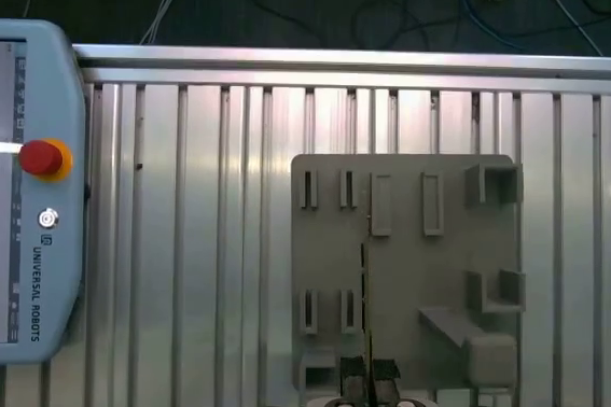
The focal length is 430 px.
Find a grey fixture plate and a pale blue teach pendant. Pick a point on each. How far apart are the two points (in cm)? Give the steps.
Grey fixture plate: pixel (405, 271), depth ≈ 39.2 cm
Pale blue teach pendant: pixel (33, 218), depth ≈ 35.8 cm
Difference across the image ≈ 32.3 cm
Depth difference = 39.2 - 35.8 = 3.4 cm
Distance = √(difference across the image² + depth difference²) = √(32.3² + 3.4²) = 32.5 cm
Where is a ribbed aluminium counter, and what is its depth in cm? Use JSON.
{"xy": [210, 271], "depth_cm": 39.4}
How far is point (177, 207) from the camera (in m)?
0.398
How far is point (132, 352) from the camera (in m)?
0.393
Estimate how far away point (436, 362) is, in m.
0.392
